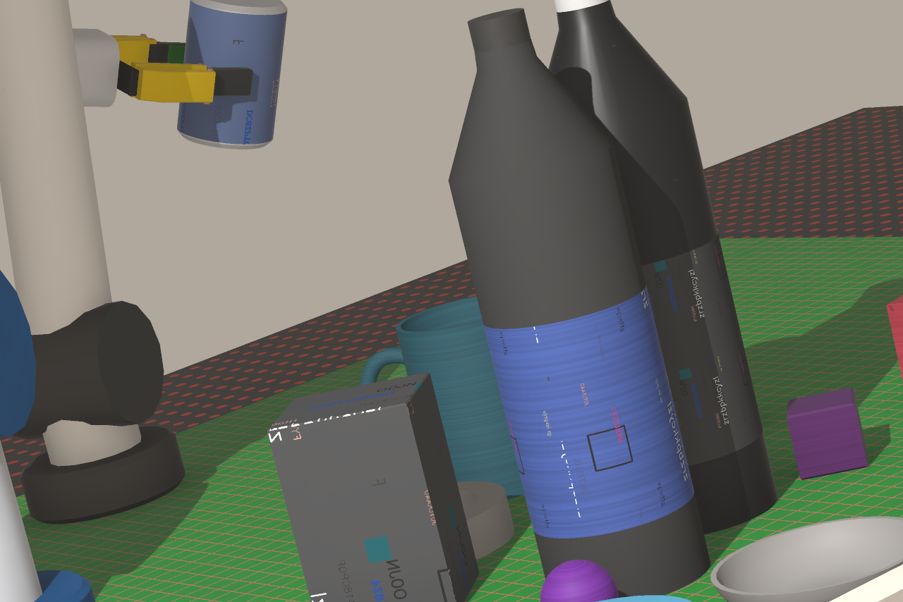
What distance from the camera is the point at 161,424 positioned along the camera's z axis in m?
6.32

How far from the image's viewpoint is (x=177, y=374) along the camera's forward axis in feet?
22.27

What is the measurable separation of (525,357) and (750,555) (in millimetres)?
153

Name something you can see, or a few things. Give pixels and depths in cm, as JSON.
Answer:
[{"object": "bottle", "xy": [571, 324], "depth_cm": 159.6}, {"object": "box", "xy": [374, 495], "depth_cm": 167.5}]

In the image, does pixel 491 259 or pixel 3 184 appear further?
pixel 3 184

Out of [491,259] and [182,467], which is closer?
[491,259]

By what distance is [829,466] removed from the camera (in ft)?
5.82

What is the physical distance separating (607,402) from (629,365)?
2.3 cm

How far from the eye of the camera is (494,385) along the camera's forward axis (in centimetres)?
187.9

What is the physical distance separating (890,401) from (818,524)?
12.80 inches

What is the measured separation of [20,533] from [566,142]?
41.8cm

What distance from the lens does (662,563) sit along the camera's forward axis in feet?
5.33

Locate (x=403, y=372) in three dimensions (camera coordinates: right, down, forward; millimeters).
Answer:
(-35, 53, 2320)

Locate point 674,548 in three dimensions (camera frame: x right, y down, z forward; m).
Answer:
(0.117, 0.129, 1.628)

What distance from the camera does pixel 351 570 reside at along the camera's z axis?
168.7cm

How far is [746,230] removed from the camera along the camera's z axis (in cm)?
684.5

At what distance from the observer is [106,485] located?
2.09 m

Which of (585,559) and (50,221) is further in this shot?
(50,221)
